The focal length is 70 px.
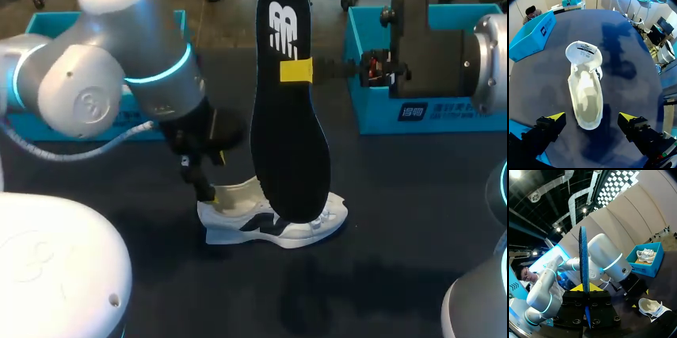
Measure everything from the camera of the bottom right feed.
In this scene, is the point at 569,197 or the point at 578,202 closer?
the point at 569,197

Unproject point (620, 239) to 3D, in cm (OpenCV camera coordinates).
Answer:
(78.4, -40.8, 200.0)

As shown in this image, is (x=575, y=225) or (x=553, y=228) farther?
(x=553, y=228)

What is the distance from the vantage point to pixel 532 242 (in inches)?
175.47

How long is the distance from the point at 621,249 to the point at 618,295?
1578mm

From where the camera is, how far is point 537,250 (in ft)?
16.848

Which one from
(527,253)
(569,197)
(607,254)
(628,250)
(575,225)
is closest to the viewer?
(607,254)

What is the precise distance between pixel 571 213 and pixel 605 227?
15.306 feet

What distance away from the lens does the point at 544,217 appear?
12.360ft

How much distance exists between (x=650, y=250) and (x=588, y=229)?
1570mm

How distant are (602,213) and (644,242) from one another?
5.711 feet

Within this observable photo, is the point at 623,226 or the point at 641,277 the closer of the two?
the point at 641,277

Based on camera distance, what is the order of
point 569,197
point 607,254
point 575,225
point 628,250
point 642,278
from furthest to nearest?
1. point 569,197
2. point 628,250
3. point 575,225
4. point 642,278
5. point 607,254

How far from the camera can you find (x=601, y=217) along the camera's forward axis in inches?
73.86

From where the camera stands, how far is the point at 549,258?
1553 millimetres

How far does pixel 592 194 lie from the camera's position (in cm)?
466.2

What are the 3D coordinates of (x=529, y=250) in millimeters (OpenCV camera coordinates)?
(-5486, -314, 4698)

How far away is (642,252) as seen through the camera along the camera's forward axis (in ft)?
2.127

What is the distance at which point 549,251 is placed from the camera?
1582mm

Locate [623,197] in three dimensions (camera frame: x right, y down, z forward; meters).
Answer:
(1.041, -1.827, 1.734)

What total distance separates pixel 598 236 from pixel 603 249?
50 millimetres

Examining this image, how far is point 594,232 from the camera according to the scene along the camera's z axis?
6.108ft

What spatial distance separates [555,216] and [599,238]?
603.3 centimetres
